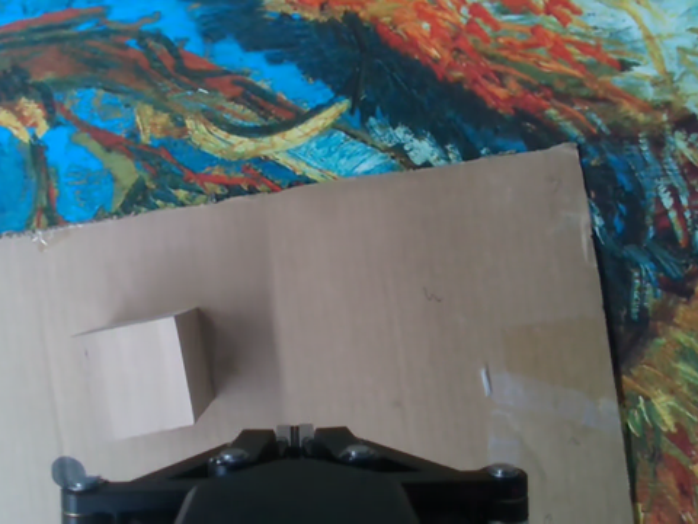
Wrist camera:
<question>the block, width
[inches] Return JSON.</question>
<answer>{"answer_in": 3}</answer>
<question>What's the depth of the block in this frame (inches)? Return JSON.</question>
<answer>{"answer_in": 14}</answer>
